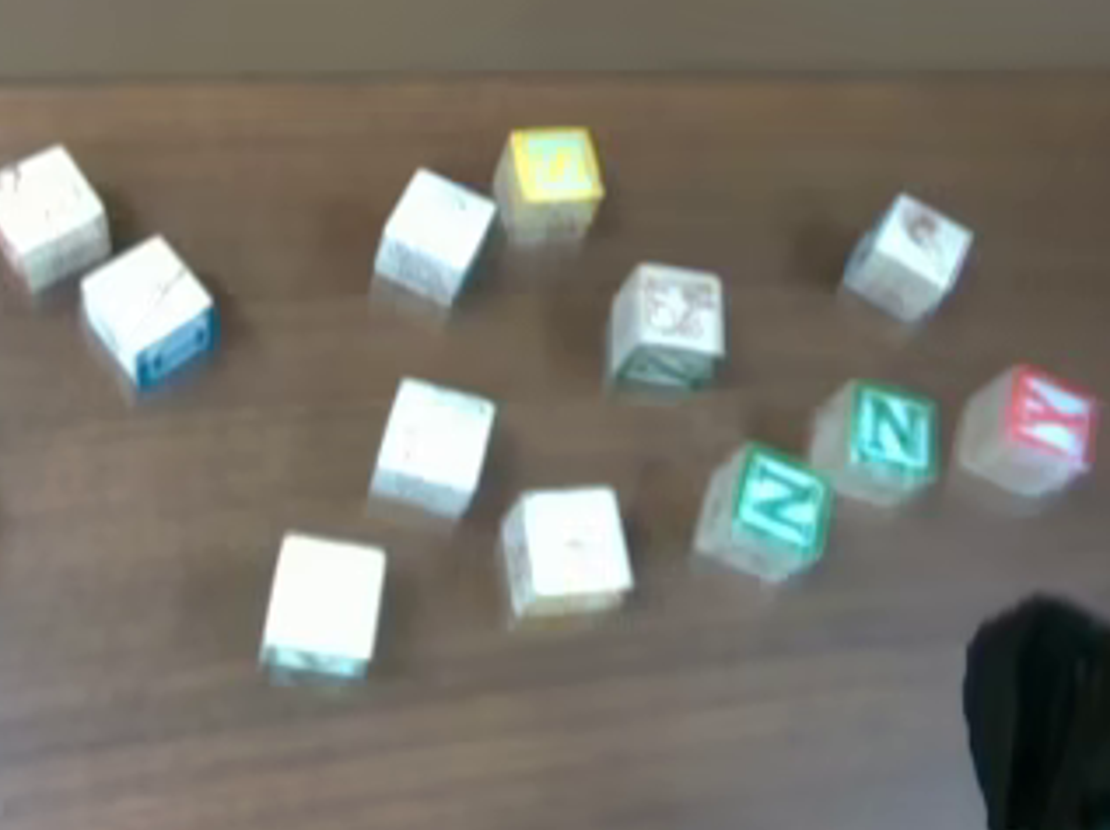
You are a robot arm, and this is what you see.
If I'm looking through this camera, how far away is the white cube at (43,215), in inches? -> about 14.3 inches
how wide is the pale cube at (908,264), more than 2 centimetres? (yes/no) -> yes
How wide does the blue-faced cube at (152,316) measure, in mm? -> about 35 millimetres
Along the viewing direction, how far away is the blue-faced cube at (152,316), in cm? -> about 35.1 centimetres
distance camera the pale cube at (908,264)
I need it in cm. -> about 40.8 centimetres
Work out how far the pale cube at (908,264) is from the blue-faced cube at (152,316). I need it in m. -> about 0.263 metres
